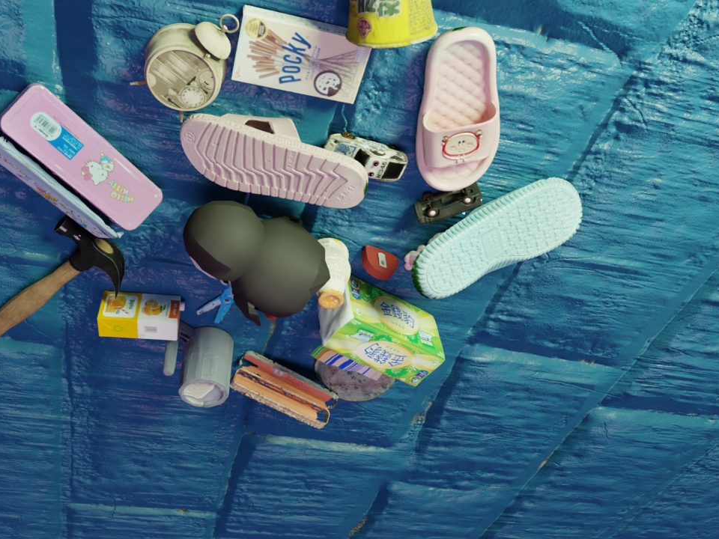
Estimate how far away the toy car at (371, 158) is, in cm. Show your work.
Edges: (326, 140), (403, 172)
True size ≈ 10.7 cm
Apparent size = √((403 − 326)² + (172 − 140)²) = 83 px
Focal length ≈ 690 px
Distance = focal length × true size / apparent size = 690 × 10.7 / 83 = 89.0 cm
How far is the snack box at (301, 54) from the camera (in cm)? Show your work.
Edges: (237, 42), (366, 68)
True size ≈ 15.1 cm
Apparent size = √((366 − 237)² + (68 − 42)²) = 132 px
Distance = focal length × true size / apparent size = 690 × 15.1 / 132 = 78.9 cm
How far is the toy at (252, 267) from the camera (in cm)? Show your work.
Edges: (202, 205), (303, 308)
True size ≈ 19.0 cm
Apparent size = √((303 − 202)² + (308 − 205)²) = 144 px
Distance = focal length × true size / apparent size = 690 × 19.0 / 144 = 91.0 cm
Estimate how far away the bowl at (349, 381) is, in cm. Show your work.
Edges: (313, 366), (393, 384)
True size ≈ 14.3 cm
Apparent size = √((393 − 313)² + (384 − 366)²) = 82 px
Distance = focal length × true size / apparent size = 690 × 14.3 / 82 = 120.3 cm
